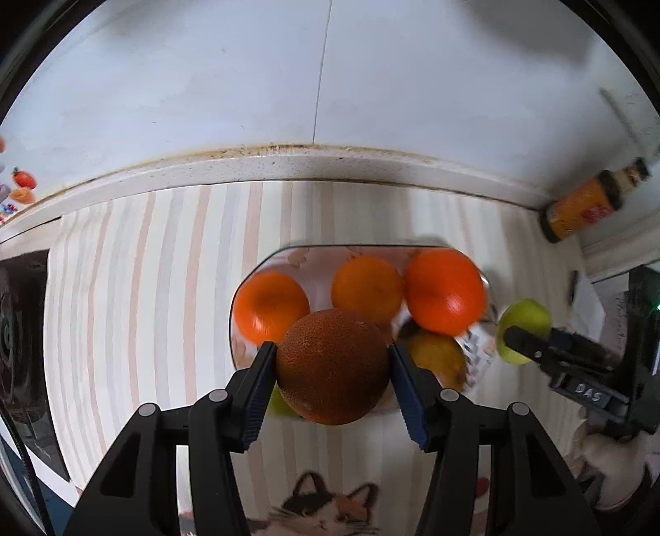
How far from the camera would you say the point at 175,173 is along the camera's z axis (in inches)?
9.09

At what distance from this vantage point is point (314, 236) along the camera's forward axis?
26.3 cm

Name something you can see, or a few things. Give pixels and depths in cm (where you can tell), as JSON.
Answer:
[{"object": "wall ledge", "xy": [288, 163], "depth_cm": 24.8}, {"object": "dark orange", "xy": [333, 367], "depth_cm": 9.0}, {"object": "bottle", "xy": [594, 202]}, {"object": "striped cloth", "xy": [144, 289], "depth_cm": 22.6}, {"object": "tray", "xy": [263, 264], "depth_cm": 22.3}]

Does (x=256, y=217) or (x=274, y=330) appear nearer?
(x=274, y=330)

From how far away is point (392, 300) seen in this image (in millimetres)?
202

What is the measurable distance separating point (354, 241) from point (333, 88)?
15.7cm

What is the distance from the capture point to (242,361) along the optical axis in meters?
0.20

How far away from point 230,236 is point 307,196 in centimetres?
9.5

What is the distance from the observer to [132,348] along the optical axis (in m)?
0.21

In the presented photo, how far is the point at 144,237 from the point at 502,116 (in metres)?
0.41

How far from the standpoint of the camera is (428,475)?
8.55 inches

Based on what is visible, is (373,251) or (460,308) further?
(373,251)

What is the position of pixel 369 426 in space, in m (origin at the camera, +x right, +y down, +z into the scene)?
(0.038, 0.149, 0.226)

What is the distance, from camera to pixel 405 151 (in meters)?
0.25

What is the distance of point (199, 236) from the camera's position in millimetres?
247

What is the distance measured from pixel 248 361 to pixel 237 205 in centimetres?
16.6

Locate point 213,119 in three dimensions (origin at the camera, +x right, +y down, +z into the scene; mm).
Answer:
(-110, -149, 183)

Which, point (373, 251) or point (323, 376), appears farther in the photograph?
point (373, 251)
